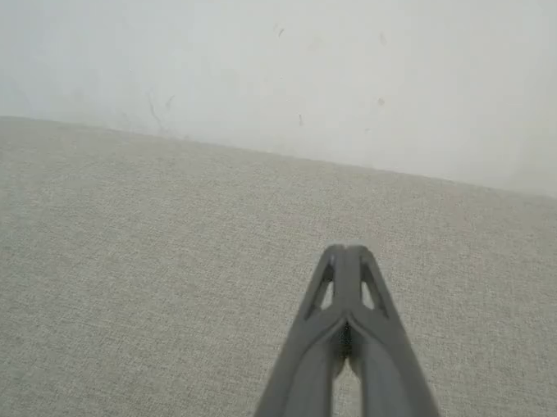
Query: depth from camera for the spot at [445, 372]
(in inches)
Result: About 9.6 in
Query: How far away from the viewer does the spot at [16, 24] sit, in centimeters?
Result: About 73.7 cm
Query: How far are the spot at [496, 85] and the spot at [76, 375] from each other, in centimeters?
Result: About 55.4 cm
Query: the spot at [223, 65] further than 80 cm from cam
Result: No
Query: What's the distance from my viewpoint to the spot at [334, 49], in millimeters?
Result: About 569 mm
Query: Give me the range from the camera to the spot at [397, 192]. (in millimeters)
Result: About 431 mm
